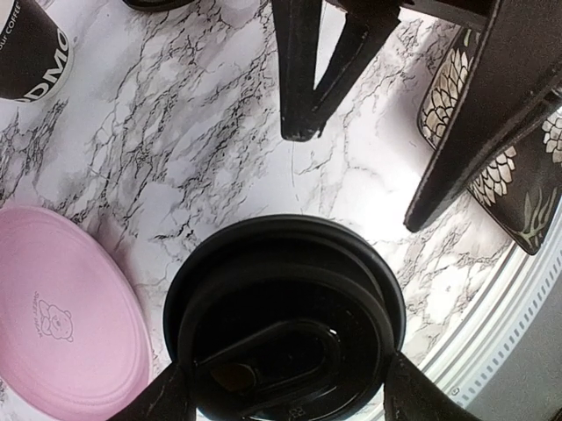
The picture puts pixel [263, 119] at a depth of 20.0 centimetres.
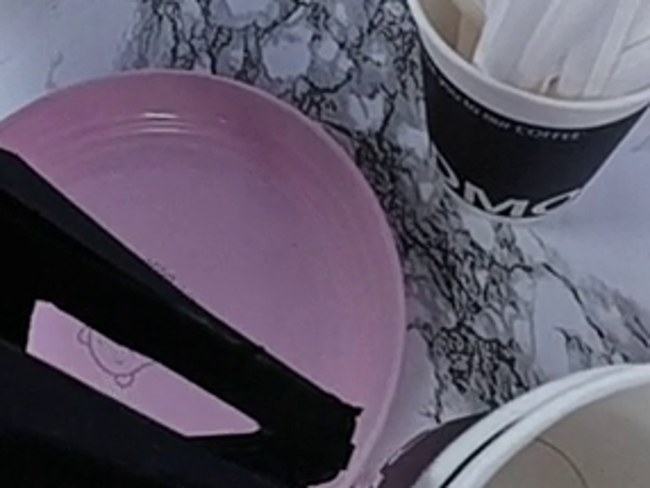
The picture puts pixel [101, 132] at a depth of 31.0 centimetres.
